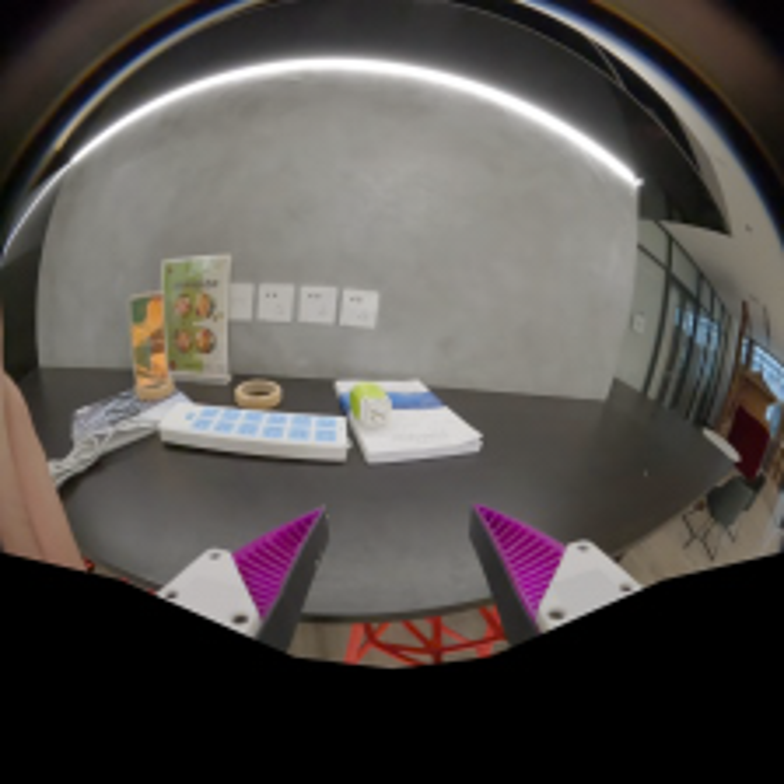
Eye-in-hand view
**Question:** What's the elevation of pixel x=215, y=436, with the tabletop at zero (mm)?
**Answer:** Its height is 31 mm.

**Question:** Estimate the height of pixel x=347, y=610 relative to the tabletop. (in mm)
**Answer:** Its height is 0 mm.

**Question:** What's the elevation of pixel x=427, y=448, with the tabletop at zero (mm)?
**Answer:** It's 18 mm up.

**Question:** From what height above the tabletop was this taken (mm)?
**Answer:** The camera is at 282 mm.

